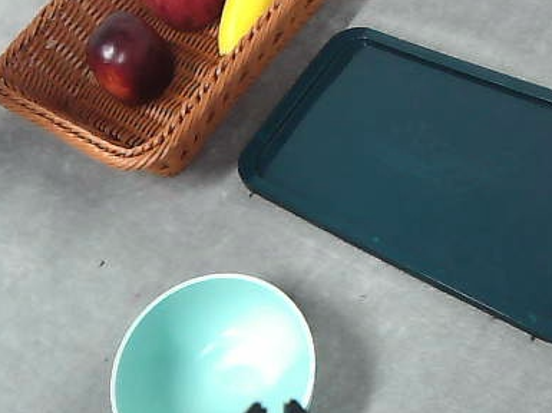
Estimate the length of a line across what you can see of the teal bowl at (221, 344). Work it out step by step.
Actual size ≈ 11.9 cm
Edge pixels: (111, 399), (312, 346)
Apparent size = √((312 - 111)² + (399 - 346)²) = 208 px
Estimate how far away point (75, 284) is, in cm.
47.9
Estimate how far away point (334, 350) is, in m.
0.408
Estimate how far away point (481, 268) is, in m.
0.402
